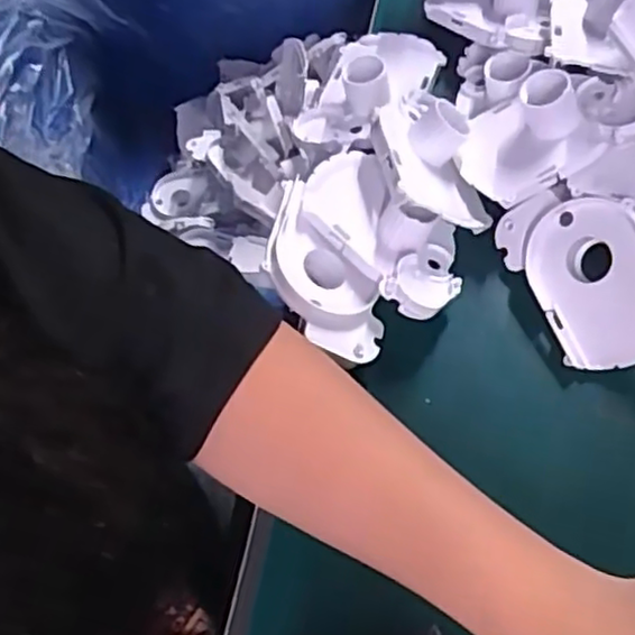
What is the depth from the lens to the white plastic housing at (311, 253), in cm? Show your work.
Edges: (345, 152), (341, 359)
True size parallel to the image plane ≈ 11.1 cm
Size in pixels = √((345 - 341)² + (359 - 152)²) = 207 px
Focal length ≈ 750 px
Distance = focal length · true size / size in pixels = 750 · 11.1 / 207 = 40.2 cm
